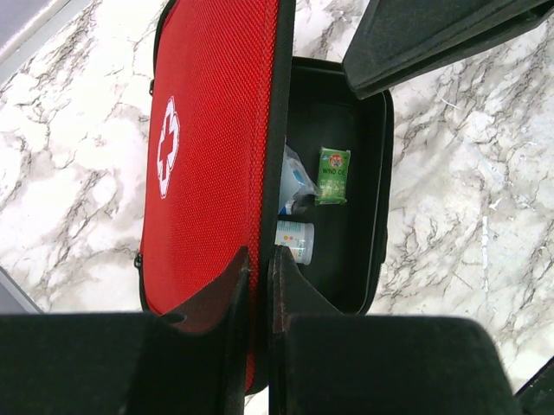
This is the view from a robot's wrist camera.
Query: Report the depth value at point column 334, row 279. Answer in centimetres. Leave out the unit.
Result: 39.5
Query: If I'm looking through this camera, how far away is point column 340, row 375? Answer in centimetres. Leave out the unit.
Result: 3.1
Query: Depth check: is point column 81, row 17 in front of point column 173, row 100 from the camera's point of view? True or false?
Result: False
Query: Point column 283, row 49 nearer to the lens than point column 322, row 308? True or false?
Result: False
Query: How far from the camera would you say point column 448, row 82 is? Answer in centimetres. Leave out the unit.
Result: 41.0
